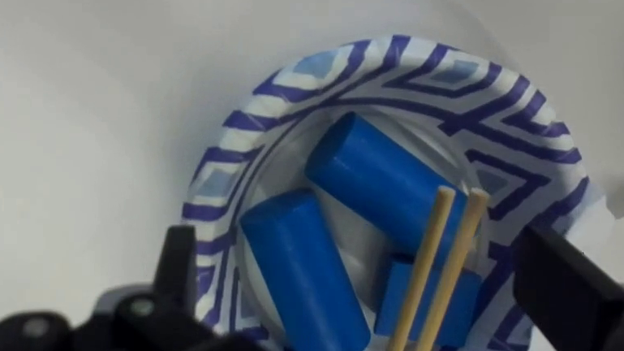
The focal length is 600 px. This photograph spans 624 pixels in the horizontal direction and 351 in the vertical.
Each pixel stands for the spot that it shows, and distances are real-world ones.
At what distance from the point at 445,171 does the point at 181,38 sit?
11.9 centimetres

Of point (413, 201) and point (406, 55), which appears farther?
point (413, 201)

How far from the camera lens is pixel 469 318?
0.823ft

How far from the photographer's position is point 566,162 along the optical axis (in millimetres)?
227

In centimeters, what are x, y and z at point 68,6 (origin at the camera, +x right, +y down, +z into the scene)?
(-8.6, -6.0, 20.3)

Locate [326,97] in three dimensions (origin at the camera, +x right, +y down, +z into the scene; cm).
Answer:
(0.5, -2.8, 21.1)

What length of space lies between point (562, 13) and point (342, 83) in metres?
0.111

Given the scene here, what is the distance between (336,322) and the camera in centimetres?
22.3

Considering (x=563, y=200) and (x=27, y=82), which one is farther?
(x=563, y=200)

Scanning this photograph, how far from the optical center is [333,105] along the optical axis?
0.750 feet

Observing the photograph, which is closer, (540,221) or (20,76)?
(20,76)

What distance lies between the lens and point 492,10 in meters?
0.248

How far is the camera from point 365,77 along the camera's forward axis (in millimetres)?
207

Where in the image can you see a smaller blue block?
[453, 309]

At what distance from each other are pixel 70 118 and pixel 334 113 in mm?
100

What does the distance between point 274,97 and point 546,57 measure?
5.19 inches

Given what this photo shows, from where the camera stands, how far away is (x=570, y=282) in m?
0.140

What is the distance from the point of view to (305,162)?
234 millimetres
